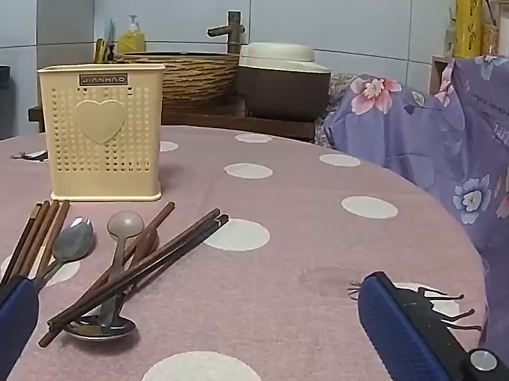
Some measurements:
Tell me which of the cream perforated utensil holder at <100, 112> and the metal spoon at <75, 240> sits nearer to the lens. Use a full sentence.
In the depth comparison of the cream perforated utensil holder at <100, 112> and the metal spoon at <75, 240>, the closer one is the metal spoon.

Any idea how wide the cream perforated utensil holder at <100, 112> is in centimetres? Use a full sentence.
The breadth of the cream perforated utensil holder at <100, 112> is about 13.1 centimeters.

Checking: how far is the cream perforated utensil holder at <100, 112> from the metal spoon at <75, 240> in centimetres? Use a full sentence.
From the cream perforated utensil holder at <100, 112> to the metal spoon at <75, 240> it is 15.2 centimeters.

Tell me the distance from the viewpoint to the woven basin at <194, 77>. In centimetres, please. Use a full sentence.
The depth of the woven basin at <194, 77> is 101.9 centimeters.

